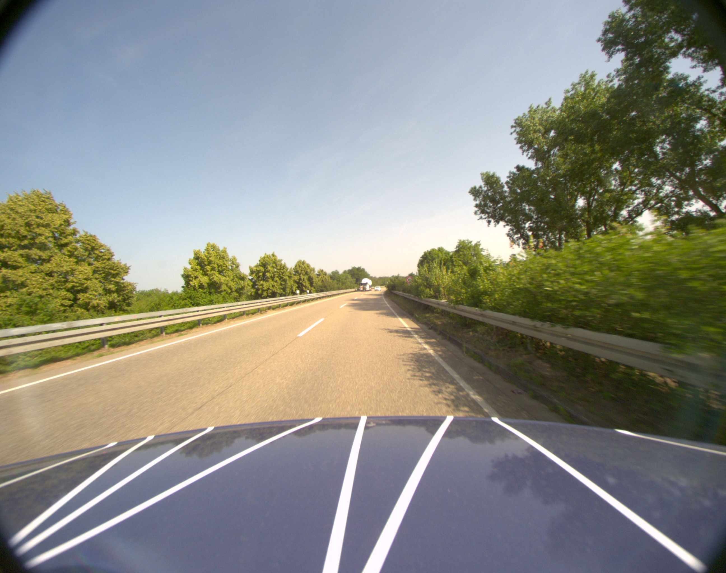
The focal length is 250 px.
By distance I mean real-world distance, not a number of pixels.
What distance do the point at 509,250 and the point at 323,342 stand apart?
5.58 meters

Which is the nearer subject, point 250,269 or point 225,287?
point 225,287

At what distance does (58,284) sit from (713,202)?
41.8 m

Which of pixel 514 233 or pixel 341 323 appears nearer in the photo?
pixel 341 323

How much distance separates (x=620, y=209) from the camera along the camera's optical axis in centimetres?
2387

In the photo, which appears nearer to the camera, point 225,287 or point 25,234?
point 25,234

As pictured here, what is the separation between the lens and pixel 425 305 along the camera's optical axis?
1227 centimetres

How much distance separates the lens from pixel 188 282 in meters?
28.6

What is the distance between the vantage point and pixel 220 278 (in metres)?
27.5

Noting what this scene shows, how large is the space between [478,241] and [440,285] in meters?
50.7

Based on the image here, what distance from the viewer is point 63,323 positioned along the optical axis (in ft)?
38.4

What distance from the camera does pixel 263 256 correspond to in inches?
1784

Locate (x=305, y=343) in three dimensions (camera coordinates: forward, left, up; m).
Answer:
(7.66, 1.77, -1.63)

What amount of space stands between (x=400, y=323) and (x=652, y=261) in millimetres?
8732

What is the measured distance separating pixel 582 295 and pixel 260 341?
26.2 feet

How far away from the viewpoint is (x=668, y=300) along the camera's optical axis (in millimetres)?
2527

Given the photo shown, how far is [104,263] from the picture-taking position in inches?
677

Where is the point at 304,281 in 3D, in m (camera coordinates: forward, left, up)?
(57.97, 13.70, 1.91)

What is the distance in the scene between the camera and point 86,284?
15127mm

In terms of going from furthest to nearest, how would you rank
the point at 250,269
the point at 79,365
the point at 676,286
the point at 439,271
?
the point at 250,269 → the point at 439,271 → the point at 79,365 → the point at 676,286

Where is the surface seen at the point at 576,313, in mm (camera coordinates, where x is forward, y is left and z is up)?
(3232, -2682, -307)

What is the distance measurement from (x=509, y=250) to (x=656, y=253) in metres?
2.73

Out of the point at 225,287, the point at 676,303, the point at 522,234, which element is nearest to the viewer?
the point at 676,303
